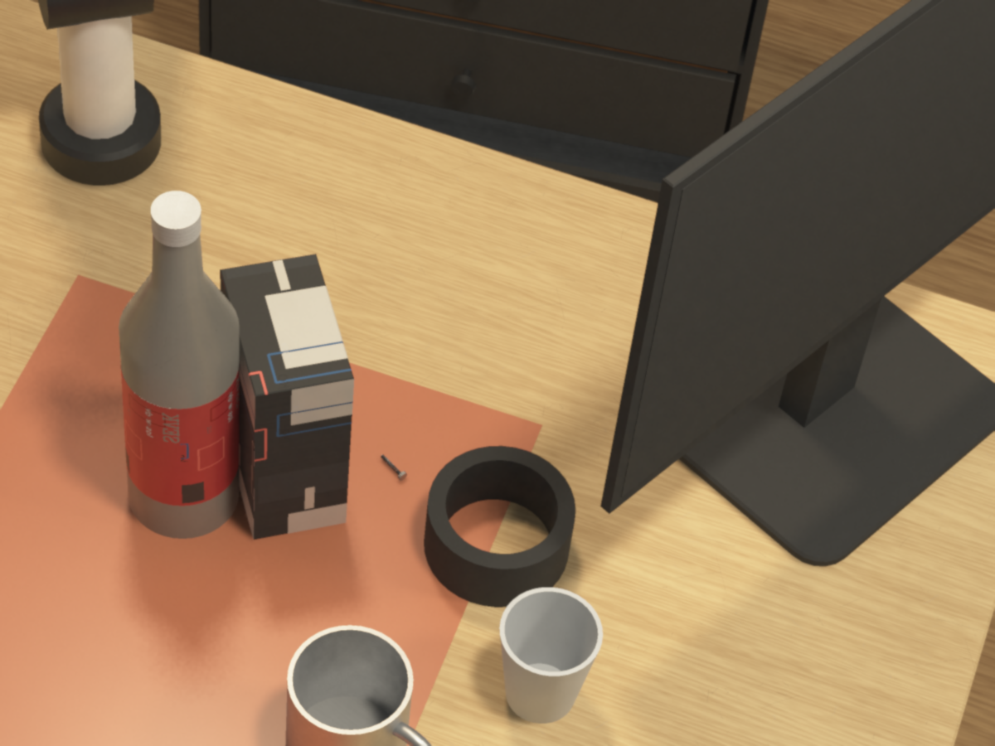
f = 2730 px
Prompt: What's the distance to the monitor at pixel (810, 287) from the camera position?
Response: Approx. 1.73m.

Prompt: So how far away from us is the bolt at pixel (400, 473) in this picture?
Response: Approx. 1.89m.

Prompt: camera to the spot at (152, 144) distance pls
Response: Approx. 2.03m.

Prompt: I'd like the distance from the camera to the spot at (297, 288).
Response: Approx. 1.78m.

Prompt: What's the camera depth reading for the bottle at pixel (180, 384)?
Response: Approx. 1.71m.

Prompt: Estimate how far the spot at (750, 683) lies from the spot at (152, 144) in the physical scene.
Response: Approx. 0.61m.

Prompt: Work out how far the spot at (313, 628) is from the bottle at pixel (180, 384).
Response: Approx. 0.21m.

